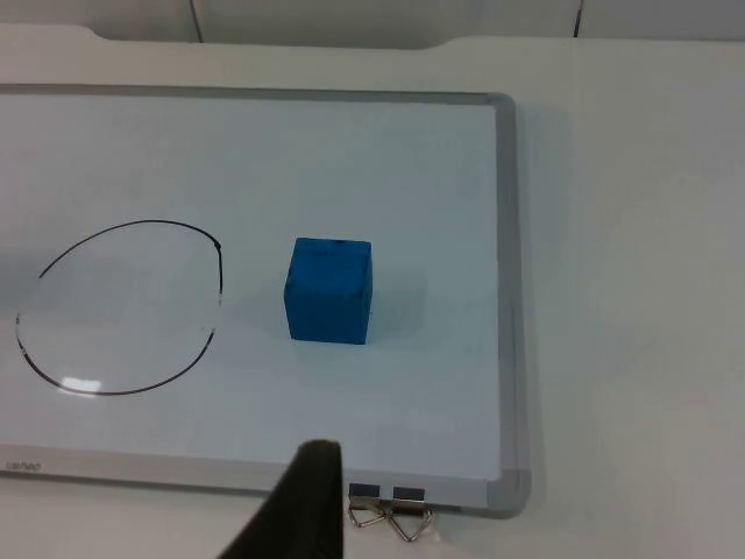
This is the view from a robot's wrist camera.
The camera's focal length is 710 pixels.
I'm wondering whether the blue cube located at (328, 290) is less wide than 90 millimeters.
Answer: yes
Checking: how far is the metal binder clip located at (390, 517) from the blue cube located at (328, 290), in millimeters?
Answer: The distance separating the metal binder clip located at (390, 517) and the blue cube located at (328, 290) is roughly 138 millimeters.
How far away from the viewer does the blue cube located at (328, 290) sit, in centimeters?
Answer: The camera sees the blue cube located at (328, 290) at a depth of 43.6 centimeters.
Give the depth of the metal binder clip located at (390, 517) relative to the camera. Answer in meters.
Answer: Seen from the camera, the metal binder clip located at (390, 517) lies at a depth of 0.397 meters.
